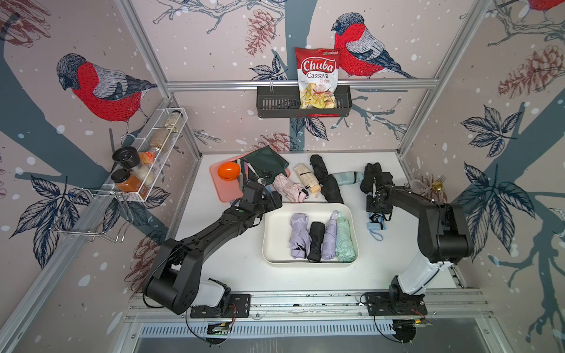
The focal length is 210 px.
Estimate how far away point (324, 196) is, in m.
1.004
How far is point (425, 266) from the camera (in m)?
0.543
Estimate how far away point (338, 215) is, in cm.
93.4
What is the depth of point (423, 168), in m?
1.116
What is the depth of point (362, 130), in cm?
119.9
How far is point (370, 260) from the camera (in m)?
0.869
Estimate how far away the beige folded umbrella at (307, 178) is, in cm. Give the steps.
Real size ≈ 18.3 cm
Edges: (296, 165), (318, 192)
Size in the image = √((318 − 296)² + (192 − 165)²) = 35 px
Depth = focal length × real size ÷ size in the image = 210 × 18.3 ÷ 35 = 109.8 cm
